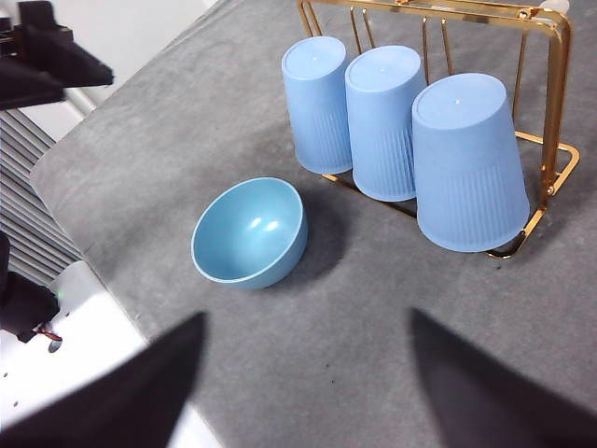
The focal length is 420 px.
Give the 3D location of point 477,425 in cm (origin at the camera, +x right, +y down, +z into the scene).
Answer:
(3.3, 3.9, 8.2)

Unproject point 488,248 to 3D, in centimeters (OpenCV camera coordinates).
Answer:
(13.5, 1.9, 31.2)

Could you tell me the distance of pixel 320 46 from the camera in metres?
0.364

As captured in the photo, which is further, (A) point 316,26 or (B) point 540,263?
(A) point 316,26

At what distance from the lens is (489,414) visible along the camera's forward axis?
7.7cm

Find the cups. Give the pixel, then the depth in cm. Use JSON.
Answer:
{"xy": [466, 173], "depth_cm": 27.0}

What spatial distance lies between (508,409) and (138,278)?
0.493 m

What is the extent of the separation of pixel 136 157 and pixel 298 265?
1.245 feet

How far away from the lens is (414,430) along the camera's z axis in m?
0.304

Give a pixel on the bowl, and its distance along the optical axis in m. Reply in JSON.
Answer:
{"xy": [250, 232], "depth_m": 0.456}

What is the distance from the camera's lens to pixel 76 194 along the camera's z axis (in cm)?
66.7

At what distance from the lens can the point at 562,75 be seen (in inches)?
10.25

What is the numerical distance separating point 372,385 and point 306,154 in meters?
0.221

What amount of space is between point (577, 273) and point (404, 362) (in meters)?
0.148

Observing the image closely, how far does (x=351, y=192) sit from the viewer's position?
1.489 feet

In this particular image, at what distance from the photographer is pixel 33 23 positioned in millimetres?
308

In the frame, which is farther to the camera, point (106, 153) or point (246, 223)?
point (106, 153)

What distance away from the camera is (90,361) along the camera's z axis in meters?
0.458

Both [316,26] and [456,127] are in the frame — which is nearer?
[456,127]
